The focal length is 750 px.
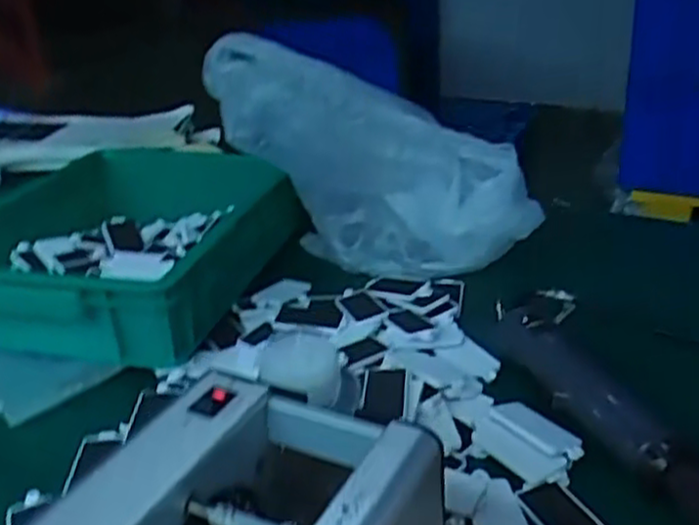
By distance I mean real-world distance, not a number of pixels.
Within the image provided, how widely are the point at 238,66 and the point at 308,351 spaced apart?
376 millimetres

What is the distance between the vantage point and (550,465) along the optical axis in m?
0.477

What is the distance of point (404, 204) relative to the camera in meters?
0.717

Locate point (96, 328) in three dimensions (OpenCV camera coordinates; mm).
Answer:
(-201, 53, 598)

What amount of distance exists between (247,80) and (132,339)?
23.9 centimetres

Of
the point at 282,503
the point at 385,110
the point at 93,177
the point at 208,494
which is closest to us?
the point at 208,494

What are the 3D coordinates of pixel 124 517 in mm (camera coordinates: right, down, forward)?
(-83, 95, 277)

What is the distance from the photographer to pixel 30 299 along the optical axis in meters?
0.593

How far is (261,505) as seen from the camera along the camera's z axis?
0.354 m

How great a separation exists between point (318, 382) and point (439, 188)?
0.353 m

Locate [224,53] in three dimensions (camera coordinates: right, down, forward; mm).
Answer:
(-112, -188, 681)

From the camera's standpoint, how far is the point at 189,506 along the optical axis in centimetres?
30.4

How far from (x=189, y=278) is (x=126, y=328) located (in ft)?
0.202

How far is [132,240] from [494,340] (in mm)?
331

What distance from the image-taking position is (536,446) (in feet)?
1.612

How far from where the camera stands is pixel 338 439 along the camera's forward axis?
33.0 cm

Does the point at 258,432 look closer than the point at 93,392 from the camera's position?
Yes

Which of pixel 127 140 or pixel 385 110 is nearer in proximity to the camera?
pixel 385 110

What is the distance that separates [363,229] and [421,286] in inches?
4.02

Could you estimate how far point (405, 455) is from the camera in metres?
0.302

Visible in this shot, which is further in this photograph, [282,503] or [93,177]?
[93,177]

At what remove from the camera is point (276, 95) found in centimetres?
64.7

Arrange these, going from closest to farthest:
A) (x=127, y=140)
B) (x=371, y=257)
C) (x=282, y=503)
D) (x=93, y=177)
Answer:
(x=282, y=503) → (x=371, y=257) → (x=93, y=177) → (x=127, y=140)
